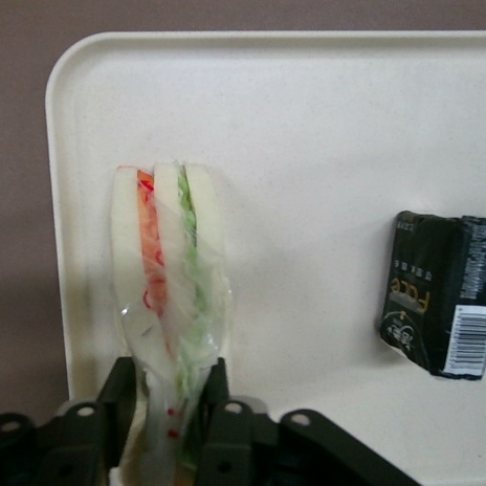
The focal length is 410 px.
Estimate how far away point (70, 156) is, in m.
0.21
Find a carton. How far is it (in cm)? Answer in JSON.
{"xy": [446, 292], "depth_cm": 17.9}
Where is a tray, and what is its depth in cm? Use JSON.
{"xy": [325, 120], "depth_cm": 21.4}
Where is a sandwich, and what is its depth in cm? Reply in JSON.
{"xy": [168, 286], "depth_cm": 15.9}
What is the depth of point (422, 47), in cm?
21.3
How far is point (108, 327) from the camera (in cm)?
22.1
